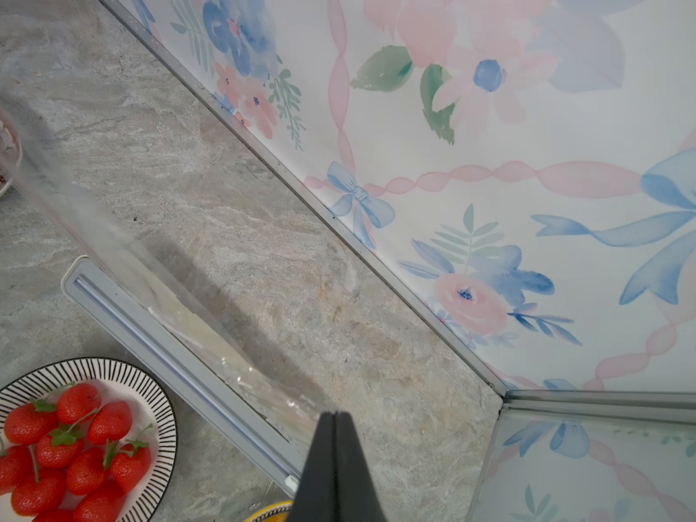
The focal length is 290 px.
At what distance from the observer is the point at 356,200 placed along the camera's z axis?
53.8cm

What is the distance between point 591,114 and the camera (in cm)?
28.8

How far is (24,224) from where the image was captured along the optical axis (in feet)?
1.231

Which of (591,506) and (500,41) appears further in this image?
(591,506)

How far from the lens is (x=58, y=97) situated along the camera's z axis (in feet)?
1.443

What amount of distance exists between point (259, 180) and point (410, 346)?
40.3 cm

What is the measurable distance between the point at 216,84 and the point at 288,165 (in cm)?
18.7

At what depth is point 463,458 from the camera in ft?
1.738

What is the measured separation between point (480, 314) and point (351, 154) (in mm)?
359

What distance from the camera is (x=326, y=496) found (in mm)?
62

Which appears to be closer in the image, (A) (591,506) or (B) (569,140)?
(B) (569,140)

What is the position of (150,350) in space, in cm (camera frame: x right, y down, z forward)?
(-24.4, 10.3, 35.7)

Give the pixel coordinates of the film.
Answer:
[92,226]

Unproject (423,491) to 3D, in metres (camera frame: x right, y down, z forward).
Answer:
(0.124, 0.353, 0.482)

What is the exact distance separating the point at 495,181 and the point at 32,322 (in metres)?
0.600

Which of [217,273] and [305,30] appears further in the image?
[217,273]

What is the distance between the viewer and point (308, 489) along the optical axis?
6.4 centimetres

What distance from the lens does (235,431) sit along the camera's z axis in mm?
375
